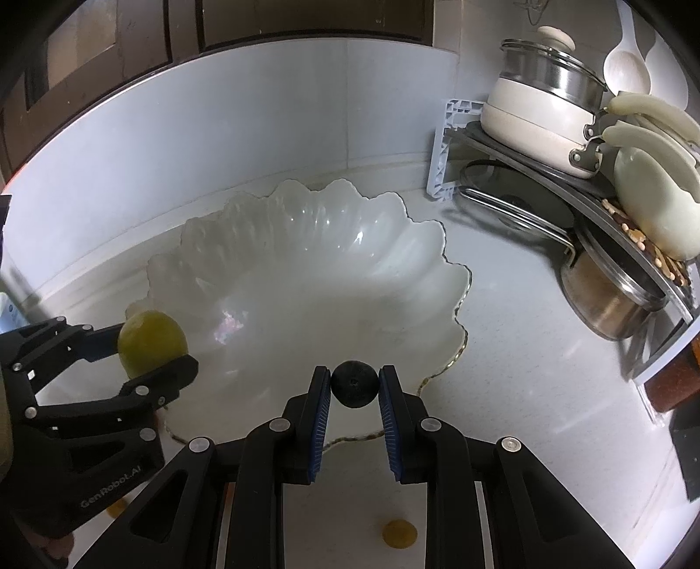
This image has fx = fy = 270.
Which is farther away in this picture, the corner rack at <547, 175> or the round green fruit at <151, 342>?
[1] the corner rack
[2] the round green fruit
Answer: [1] the corner rack
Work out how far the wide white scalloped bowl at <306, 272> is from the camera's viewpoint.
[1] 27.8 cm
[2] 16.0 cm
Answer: [1] 27.8 cm
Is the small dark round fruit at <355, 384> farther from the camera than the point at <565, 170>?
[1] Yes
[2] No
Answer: [2] No
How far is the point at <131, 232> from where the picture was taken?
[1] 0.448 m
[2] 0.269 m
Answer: [2] 0.269 m
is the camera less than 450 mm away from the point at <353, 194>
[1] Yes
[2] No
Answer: [1] Yes
